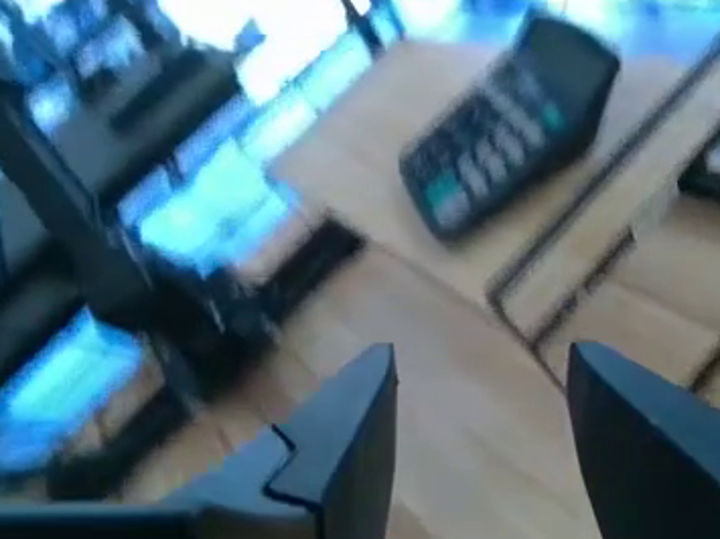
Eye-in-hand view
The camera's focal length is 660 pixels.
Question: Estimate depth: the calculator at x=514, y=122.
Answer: 39.0 cm

